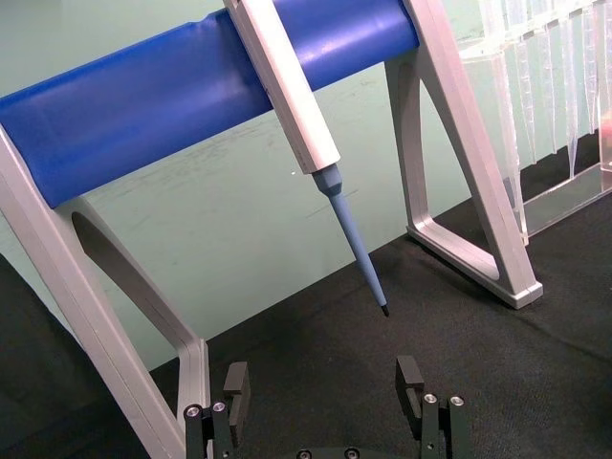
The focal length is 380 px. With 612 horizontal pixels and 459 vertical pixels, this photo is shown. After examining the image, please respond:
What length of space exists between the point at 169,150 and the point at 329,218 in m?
0.543

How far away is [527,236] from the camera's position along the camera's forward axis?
352 mm

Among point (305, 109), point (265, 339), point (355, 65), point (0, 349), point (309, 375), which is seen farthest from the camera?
point (0, 349)

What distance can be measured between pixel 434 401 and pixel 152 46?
0.239 metres

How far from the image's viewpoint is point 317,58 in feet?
0.777

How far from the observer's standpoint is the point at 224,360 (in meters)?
0.371

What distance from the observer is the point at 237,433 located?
0.482 feet

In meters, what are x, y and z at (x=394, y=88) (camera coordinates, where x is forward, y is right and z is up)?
(0.327, 0.076, 0.118)

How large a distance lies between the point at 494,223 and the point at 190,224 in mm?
523

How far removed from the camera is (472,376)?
25.9 cm

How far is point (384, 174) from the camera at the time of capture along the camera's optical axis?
776mm

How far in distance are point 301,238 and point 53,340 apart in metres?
0.441

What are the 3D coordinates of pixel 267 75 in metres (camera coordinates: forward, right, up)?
(0.211, -0.023, 0.084)

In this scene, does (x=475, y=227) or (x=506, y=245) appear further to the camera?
(x=475, y=227)

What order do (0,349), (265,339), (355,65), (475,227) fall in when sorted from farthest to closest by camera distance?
(0,349)
(475,227)
(265,339)
(355,65)

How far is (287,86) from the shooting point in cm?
21.0

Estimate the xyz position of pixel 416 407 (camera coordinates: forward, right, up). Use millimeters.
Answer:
(150, 44, -74)

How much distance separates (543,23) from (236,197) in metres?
0.510

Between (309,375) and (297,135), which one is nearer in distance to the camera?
(297,135)

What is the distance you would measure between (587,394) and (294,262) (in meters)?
0.574

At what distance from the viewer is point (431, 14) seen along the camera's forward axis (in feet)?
0.800

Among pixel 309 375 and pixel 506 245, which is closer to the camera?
pixel 506 245

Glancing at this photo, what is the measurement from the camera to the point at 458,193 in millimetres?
851
